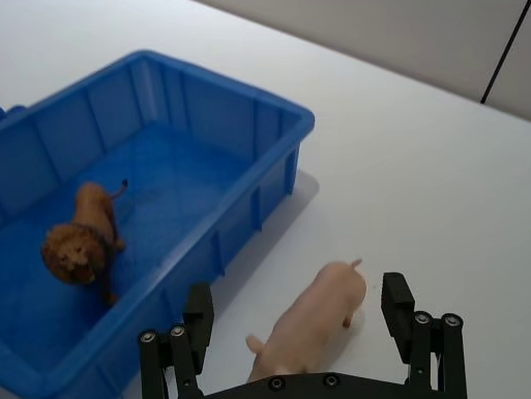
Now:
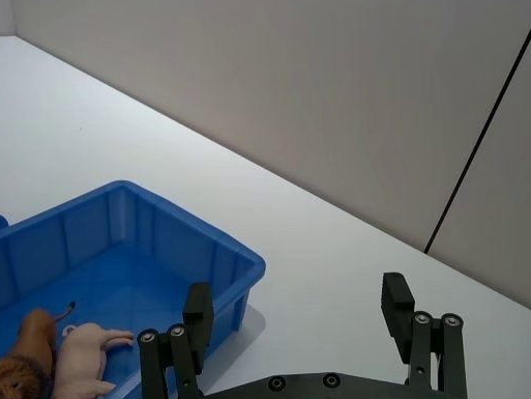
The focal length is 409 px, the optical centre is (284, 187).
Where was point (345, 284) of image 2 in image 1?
[398, 141]
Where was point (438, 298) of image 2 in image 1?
[501, 146]
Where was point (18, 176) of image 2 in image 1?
[33, 72]
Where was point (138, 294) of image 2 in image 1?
[182, 170]
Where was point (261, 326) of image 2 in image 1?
[314, 190]
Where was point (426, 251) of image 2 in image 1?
[483, 101]
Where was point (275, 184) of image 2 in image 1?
[307, 50]
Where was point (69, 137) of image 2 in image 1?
[77, 27]
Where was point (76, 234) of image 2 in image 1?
[105, 113]
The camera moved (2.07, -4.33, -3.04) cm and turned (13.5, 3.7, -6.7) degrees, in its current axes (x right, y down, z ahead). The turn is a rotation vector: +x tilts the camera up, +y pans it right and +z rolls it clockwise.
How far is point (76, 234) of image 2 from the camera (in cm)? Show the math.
Same point in image 1: (105, 113)
Lens distortion: small
With the camera's turn undone = (105, 113) rotated by (-13.5, -3.7, 6.7) degrees = (81, 187)
Disparity in y = 187 − 234 = -47 px
Pixels from centre = 187 − 187 = 0 px
Depth = (focal length × move down − pixels from centre × move ahead) ÷ disparity = (409 × (-4.33) − 0 × (-3.04)) ÷ (-47) = (-1770.97 − 0) ÷ (-47) = -1770.97 ÷ (-47) = 37.7 cm
